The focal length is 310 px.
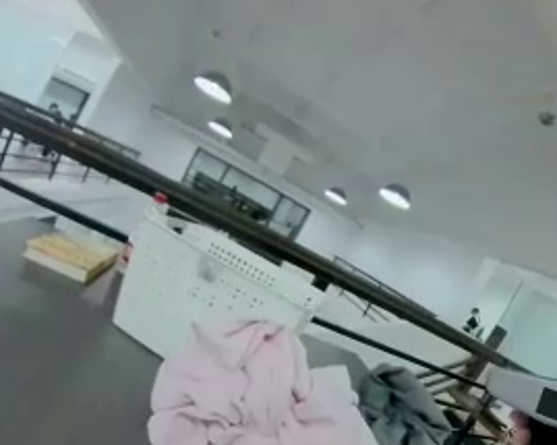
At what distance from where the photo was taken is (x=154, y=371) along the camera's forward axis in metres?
0.484

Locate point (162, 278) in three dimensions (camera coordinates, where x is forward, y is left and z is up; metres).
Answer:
(0.528, 0.195, -0.086)

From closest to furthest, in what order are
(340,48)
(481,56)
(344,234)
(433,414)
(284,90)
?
1. (433,414)
2. (481,56)
3. (340,48)
4. (284,90)
5. (344,234)

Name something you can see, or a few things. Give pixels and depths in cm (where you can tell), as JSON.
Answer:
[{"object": "white mesh basket", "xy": [208, 280]}, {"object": "pink garment", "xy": [243, 404], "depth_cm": 30.9}]

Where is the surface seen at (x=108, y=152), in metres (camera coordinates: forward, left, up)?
(1.031, 0.541, 0.240)

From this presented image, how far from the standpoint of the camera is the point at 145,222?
0.522m

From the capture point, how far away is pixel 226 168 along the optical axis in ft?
22.757

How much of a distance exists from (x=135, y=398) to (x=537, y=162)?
4.698 m

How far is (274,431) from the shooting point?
297 millimetres

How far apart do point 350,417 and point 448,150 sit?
492.5 cm

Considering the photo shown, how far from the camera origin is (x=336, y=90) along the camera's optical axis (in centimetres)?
490.6

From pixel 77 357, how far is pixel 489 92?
4.138m

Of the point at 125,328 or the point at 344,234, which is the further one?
the point at 344,234

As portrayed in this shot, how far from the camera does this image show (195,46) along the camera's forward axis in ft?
16.833

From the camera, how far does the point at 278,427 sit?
298mm

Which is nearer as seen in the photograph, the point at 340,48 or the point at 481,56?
the point at 481,56

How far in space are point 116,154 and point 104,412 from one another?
0.875 metres

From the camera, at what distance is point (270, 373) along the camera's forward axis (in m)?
0.333
